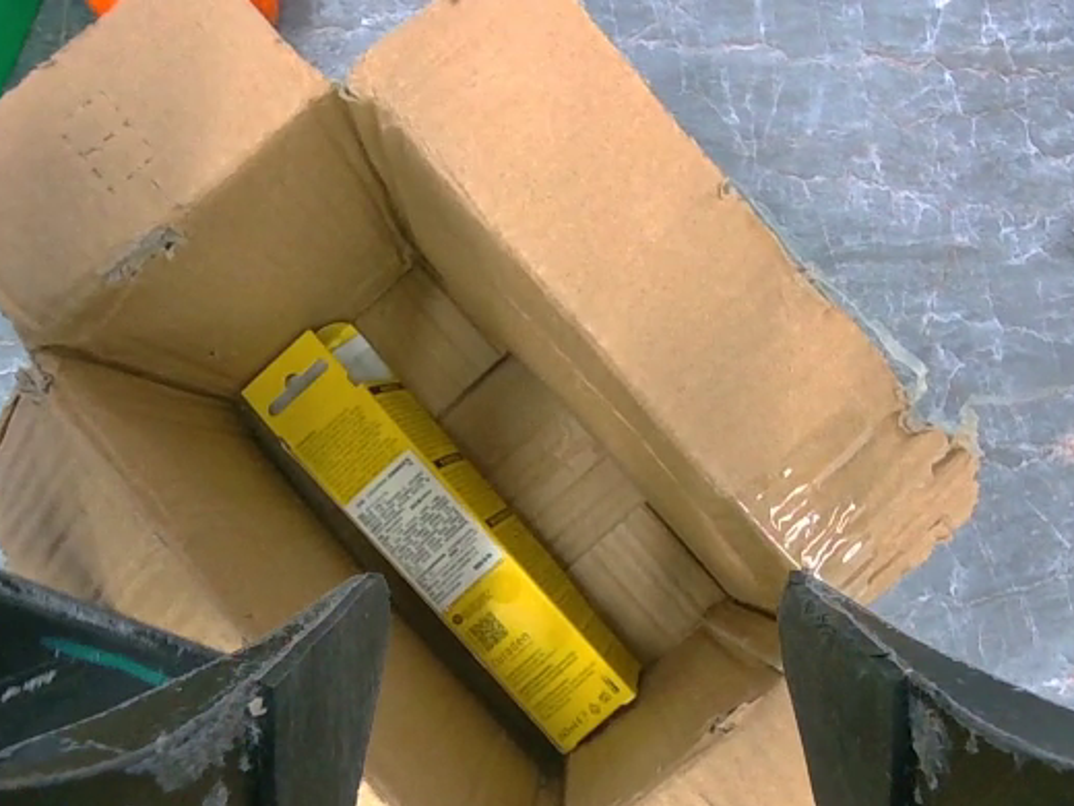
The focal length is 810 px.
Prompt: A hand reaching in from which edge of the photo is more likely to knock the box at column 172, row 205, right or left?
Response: Left

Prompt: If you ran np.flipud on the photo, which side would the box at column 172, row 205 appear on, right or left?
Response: Left

